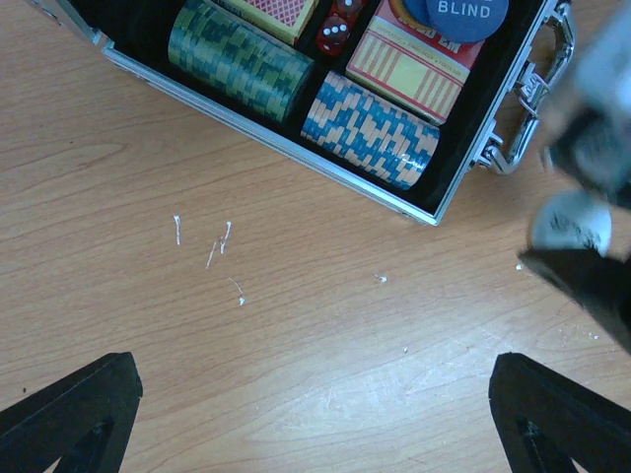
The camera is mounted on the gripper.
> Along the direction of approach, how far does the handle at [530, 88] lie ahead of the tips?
The handle at [530, 88] is 17.5cm ahead.
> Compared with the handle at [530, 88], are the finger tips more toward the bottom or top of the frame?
The finger tips are closer to the bottom edge than the handle at [530, 88].
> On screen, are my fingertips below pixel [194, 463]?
No.
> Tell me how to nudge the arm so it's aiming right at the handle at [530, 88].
Shift it 13.0cm to the right and 5.7cm up.
